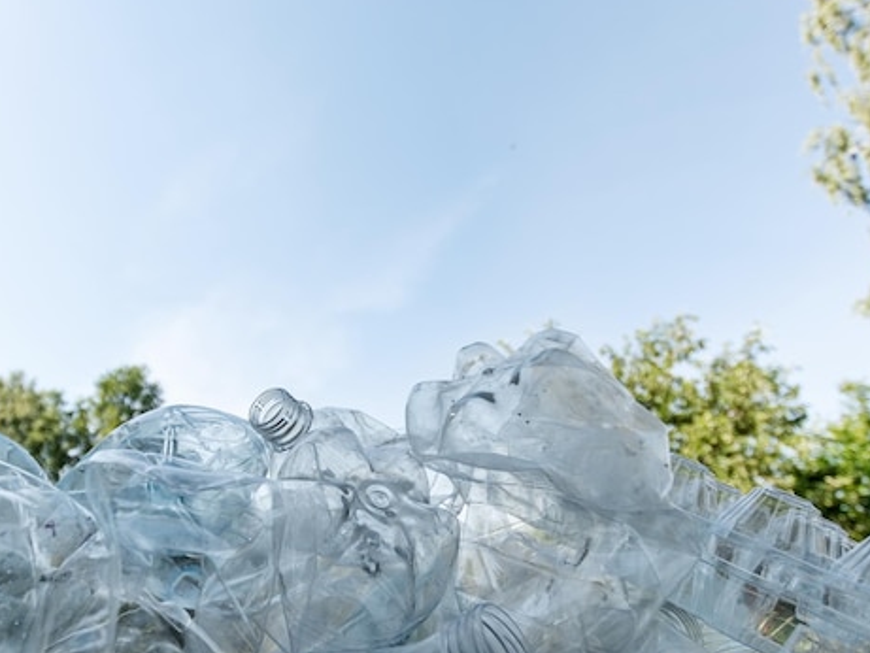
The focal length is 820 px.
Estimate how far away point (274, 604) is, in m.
0.28
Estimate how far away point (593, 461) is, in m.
0.26
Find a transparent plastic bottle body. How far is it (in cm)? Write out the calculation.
Location: (351, 531)
Endpoints: (323, 408), (380, 646)
Span in pixels = √((380 − 323)² + (646 − 408)²) = 245 px
Physical span ≈ 8.5 cm
Depth = focal length × physical span / span in pixels = 820 × 8.5 / 245 = 28.4 cm
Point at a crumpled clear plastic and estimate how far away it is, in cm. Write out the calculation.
Location: (544, 423)
Endpoints: (414, 387), (669, 457)
Span in pixels = √((669 − 414)² + (457 − 387)²) = 264 px
Physical span ≈ 9.2 cm
Depth = focal length × physical span / span in pixels = 820 × 9.2 / 264 = 28.6 cm
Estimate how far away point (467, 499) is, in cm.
33.0
